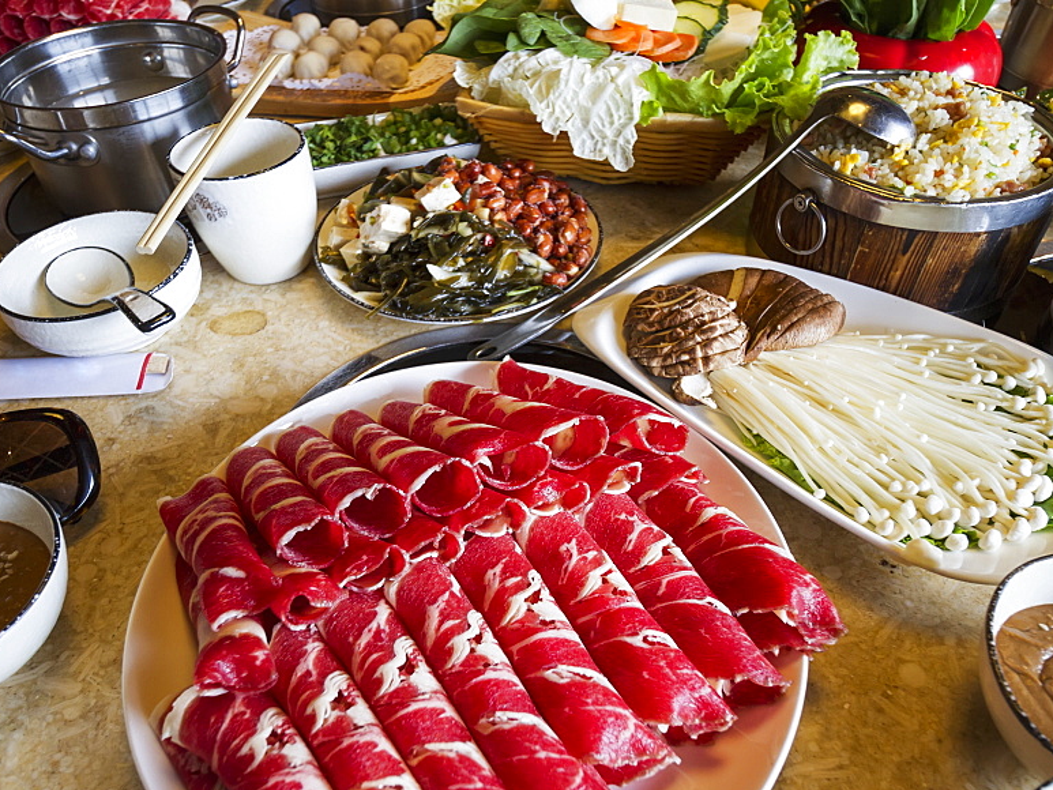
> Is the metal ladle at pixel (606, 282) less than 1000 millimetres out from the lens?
yep
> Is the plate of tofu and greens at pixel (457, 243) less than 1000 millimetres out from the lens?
yep
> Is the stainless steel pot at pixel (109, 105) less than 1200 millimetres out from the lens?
yep
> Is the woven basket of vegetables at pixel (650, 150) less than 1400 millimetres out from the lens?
yep
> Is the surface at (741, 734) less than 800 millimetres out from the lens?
yep
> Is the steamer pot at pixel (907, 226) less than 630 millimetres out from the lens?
yep
